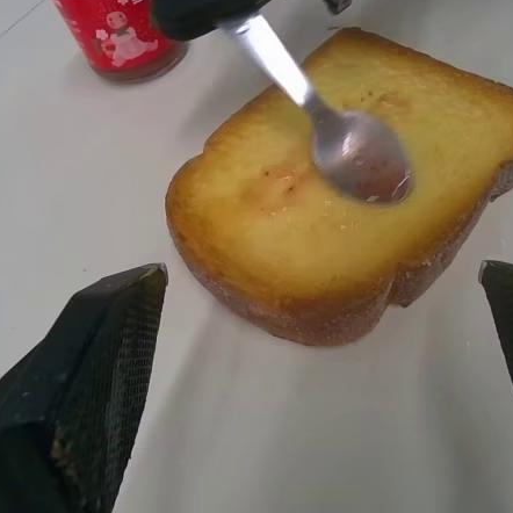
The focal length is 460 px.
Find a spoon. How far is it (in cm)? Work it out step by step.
Location: (361, 160)
Edge pixels: (226, 22), (402, 198)
Size in the image = sqrt((402 - 226)**2 + (198 - 22)**2) = 249 px
Actual size ~ 8.4 cm
Depth = focal length * actual size / size in the image = 460 * 8.4 / 249 = 15.5 cm
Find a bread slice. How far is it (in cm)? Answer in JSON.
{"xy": [339, 244], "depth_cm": 14.4}
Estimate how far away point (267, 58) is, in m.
0.16
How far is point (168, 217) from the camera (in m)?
0.17
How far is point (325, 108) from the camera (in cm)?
16.8
